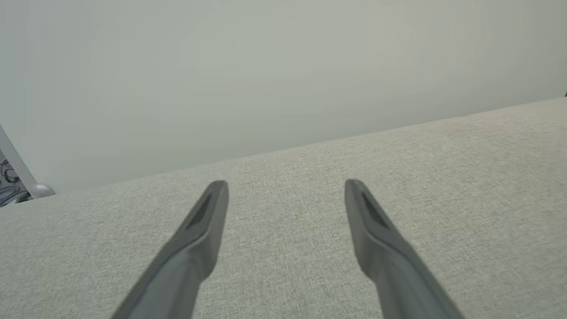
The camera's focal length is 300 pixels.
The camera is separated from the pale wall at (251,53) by 51.7 centimeters.
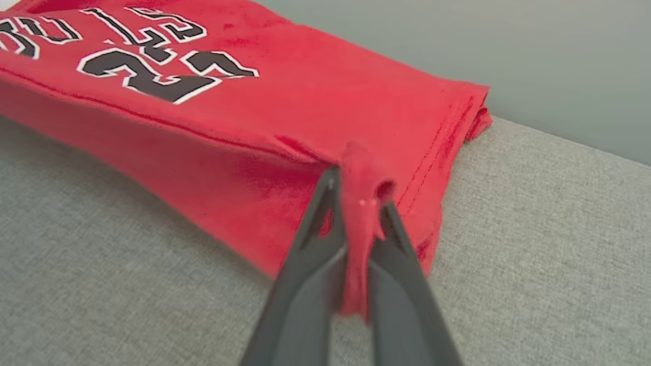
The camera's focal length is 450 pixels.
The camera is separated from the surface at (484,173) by 25.8 centimeters.
